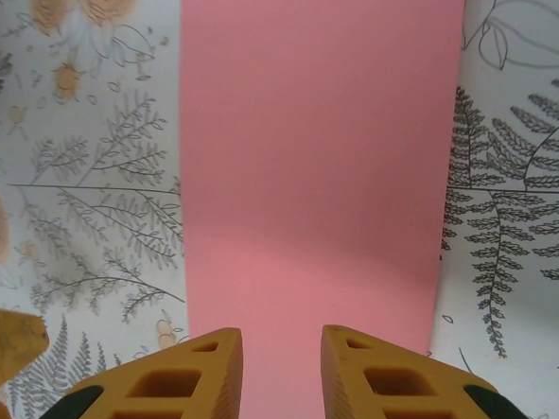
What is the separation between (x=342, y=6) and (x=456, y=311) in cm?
9.9

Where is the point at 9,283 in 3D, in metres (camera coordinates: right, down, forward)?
(-0.169, 0.046, 0.231)

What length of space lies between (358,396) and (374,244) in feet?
0.21

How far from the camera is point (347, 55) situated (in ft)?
0.38

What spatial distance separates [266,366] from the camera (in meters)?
0.15

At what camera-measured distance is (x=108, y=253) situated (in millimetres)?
182

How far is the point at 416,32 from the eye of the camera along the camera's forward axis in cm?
10.6

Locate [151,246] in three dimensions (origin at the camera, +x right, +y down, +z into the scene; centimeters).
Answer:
(-5.7, 1.7, 16.8)

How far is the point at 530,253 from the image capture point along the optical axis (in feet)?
0.33

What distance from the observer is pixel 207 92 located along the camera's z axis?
0.14 m

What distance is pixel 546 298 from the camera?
0.10m

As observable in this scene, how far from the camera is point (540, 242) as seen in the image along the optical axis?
0.10 metres

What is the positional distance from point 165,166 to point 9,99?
11.8 cm

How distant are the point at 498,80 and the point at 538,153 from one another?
22 millimetres

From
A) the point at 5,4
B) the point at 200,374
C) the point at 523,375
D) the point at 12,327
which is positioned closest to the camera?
the point at 200,374

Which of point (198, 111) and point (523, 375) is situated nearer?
point (523, 375)

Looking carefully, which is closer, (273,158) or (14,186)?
(273,158)

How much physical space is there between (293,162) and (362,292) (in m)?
0.05

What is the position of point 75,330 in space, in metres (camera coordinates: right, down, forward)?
(-0.113, 0.067, 0.205)

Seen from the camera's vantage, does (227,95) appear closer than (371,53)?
No

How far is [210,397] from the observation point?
0.06 meters

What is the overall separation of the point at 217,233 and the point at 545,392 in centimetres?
11.7

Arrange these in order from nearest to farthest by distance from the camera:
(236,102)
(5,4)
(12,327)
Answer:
(236,102), (12,327), (5,4)
